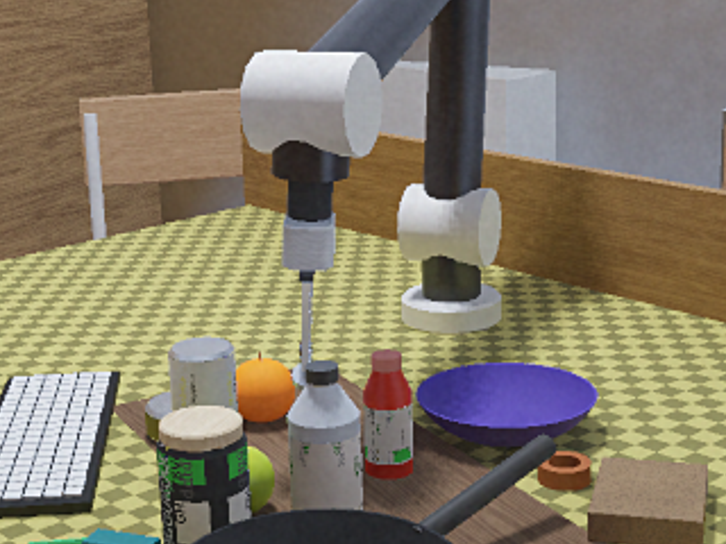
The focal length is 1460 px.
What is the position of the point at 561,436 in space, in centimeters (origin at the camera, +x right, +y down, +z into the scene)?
(20.5, 17.0, 151.8)

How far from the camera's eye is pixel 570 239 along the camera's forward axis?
2019mm

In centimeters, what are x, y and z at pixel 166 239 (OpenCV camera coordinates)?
(-31.7, -5.3, 235.0)

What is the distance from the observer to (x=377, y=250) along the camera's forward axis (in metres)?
2.243

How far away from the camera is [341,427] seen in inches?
50.58

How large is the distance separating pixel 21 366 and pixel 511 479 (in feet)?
2.426

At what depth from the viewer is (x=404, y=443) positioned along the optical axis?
1.422 metres

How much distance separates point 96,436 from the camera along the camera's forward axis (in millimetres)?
1518

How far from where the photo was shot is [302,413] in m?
1.290

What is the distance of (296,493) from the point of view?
1.313m

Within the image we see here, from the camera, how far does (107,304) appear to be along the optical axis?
2012mm

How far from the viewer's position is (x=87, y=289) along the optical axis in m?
2.090

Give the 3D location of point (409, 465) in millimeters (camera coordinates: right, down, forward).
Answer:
(45, 190, 1433)
